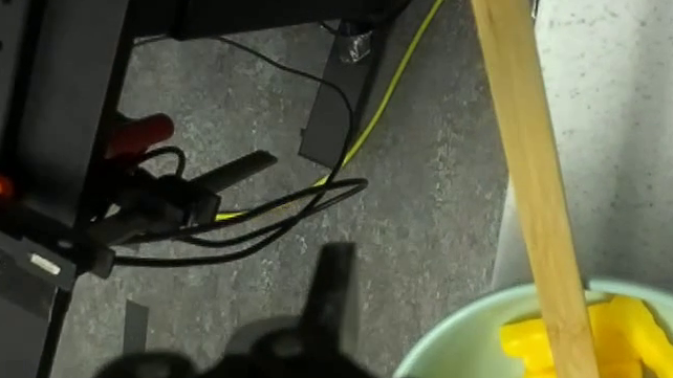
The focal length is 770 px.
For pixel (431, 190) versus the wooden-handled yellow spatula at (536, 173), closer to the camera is the wooden-handled yellow spatula at (536, 173).
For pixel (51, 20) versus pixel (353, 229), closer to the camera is pixel (51, 20).
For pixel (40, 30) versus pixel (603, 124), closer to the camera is pixel (603, 124).
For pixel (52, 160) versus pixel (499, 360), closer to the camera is pixel (499, 360).
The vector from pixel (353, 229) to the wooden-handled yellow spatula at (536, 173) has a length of 1059 mm.
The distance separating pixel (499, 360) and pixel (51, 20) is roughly 274 mm.
